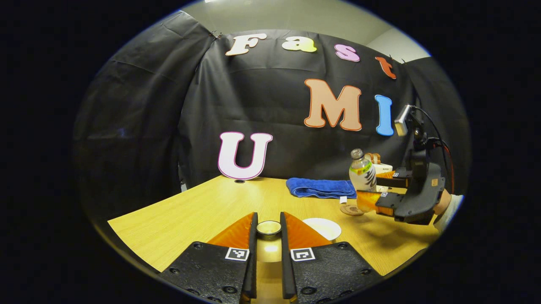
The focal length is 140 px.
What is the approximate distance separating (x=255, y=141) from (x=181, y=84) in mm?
631

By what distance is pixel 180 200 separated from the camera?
0.355 meters

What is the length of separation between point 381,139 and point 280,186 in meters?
0.715

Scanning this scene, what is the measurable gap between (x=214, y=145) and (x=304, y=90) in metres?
0.658

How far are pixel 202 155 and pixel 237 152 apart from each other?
0.718 ft

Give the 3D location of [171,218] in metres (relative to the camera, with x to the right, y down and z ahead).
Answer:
(-0.248, 0.179, 0.237)

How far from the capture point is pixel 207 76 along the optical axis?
68.4cm

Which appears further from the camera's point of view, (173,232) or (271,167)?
(271,167)

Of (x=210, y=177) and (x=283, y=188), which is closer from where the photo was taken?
(x=283, y=188)

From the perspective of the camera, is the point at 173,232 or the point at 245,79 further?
the point at 245,79

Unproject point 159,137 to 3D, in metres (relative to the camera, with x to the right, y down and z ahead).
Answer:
(-0.584, -0.114, 0.537)

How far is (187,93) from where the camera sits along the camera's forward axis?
65.2 cm

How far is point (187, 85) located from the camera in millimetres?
632

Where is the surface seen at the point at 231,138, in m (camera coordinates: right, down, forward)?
(-0.233, -0.122, 0.796)

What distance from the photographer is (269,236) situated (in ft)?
0.326

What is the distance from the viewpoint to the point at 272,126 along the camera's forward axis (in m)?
0.762

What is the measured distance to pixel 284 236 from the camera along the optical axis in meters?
0.092

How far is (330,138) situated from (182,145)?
2.845ft

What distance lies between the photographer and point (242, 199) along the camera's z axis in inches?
18.08

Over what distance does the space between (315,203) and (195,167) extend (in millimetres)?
687

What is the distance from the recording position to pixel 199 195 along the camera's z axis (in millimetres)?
433
